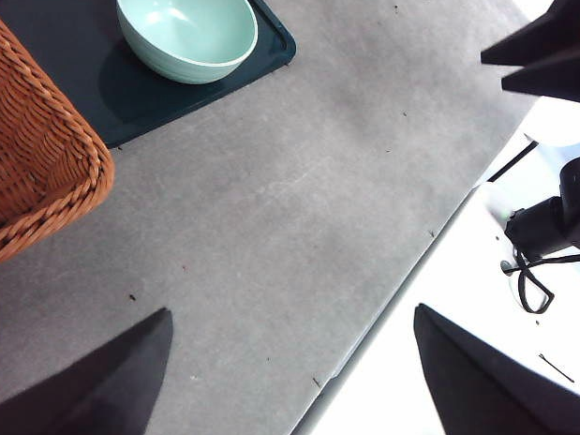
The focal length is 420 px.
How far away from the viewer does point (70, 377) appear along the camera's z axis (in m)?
0.085

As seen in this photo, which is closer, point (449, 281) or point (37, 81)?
point (37, 81)

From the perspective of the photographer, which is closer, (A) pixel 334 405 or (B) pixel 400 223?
(A) pixel 334 405

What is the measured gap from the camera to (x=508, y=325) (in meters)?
0.469

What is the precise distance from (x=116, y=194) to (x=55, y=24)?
16.1 cm

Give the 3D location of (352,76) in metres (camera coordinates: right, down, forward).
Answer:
(0.077, -0.173, 0.521)

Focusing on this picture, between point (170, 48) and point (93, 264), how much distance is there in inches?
8.74

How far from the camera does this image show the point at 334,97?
491 mm

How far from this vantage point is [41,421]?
0.071 m

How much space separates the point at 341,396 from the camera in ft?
1.153

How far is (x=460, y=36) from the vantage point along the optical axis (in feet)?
2.234

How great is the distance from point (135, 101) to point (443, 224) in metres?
0.351

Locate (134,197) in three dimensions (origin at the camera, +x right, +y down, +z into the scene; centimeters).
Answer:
(-12.3, -1.6, 33.9)

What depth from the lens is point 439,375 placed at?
0.103 meters

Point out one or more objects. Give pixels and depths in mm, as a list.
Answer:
- bowl [186,29]: 423 mm
- basket [39,169]: 298 mm

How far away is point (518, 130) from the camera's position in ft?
2.136

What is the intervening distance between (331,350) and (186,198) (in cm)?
17.8

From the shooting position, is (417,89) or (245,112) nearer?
(245,112)
